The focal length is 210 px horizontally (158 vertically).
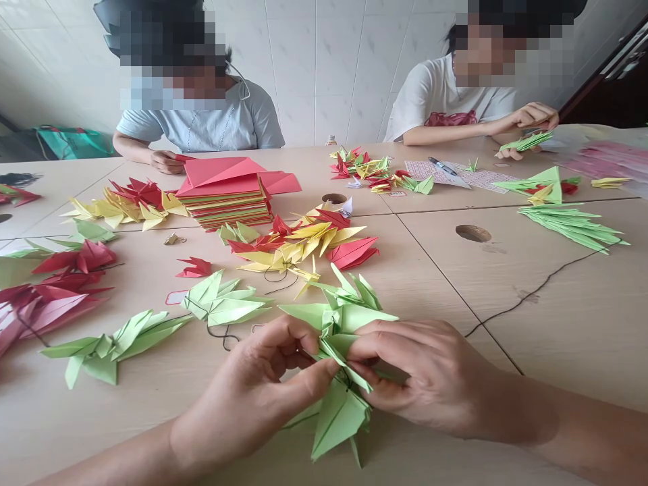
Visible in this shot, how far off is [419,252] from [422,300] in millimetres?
106

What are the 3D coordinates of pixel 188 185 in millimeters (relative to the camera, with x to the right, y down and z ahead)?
(-216, -121, 318)

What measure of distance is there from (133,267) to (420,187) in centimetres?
57.9

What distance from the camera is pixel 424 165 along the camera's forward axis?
619 mm

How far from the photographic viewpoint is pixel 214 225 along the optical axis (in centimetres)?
37.7

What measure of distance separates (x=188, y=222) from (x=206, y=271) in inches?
7.62

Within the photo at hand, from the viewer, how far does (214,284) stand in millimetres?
247

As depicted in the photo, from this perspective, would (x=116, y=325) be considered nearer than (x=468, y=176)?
Yes

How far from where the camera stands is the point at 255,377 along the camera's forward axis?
136 millimetres

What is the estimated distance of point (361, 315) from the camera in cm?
19.0

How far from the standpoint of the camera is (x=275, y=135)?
0.75 meters

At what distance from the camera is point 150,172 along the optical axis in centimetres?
66.4

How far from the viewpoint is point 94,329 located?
0.740 ft

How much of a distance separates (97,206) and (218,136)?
1.571 feet

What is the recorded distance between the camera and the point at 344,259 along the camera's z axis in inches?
12.14

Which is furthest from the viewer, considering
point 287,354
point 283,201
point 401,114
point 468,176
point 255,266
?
point 401,114

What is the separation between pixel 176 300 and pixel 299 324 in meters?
0.21

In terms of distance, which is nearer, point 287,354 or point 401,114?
point 287,354

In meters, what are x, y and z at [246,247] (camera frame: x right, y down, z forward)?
(-0.120, 0.009, 0.317)

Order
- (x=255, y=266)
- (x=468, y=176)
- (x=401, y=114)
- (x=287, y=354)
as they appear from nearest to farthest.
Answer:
(x=287, y=354) < (x=255, y=266) < (x=468, y=176) < (x=401, y=114)

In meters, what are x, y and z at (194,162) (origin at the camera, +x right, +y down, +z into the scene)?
(-0.246, -0.201, 0.382)

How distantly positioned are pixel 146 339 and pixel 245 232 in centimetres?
21.9

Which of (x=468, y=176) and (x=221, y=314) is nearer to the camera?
(x=221, y=314)
